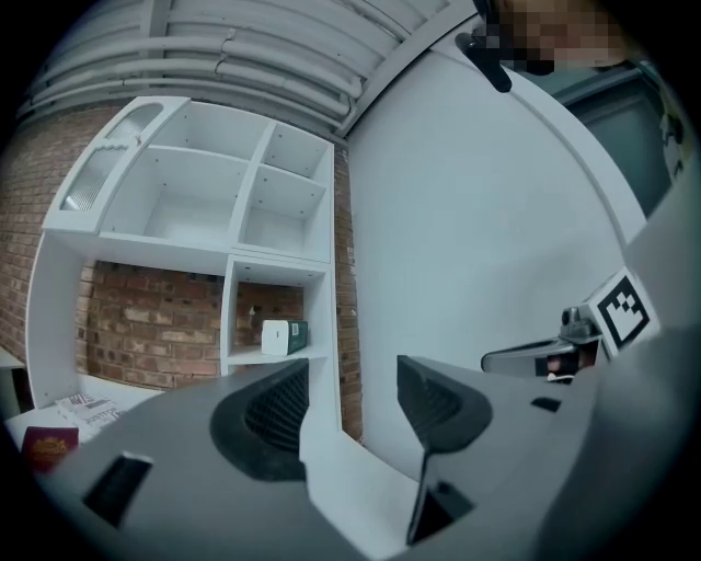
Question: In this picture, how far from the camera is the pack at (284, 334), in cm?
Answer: I'd say 38 centimeters.

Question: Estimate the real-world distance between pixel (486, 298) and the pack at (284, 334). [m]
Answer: Best guess: 0.59 meters.

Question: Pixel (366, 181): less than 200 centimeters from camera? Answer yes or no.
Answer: yes

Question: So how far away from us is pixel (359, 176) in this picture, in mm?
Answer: It's about 1044 millimeters away.

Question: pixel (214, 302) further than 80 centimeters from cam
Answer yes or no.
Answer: no

